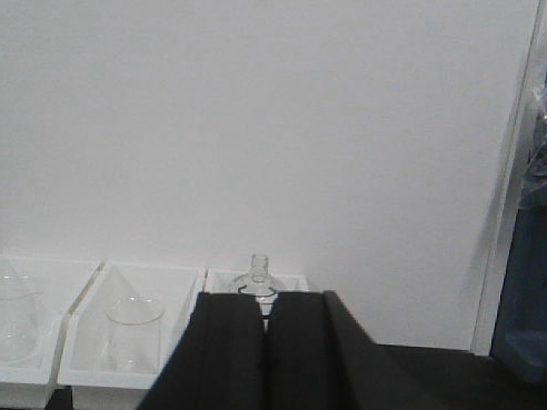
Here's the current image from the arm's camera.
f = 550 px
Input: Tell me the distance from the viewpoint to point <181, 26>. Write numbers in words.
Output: Seventy-six centimetres
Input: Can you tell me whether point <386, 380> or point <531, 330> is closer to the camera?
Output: Point <386, 380>
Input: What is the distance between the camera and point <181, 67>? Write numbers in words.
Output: Seventy-eight centimetres
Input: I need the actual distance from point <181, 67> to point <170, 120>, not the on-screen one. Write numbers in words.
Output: Eight centimetres
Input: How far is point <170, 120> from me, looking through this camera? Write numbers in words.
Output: Eighty centimetres
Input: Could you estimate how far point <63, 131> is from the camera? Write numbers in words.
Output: Seventy-nine centimetres
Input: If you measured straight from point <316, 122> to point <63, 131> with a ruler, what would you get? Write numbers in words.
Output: Thirty-seven centimetres
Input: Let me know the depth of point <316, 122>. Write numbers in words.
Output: Eighty-one centimetres
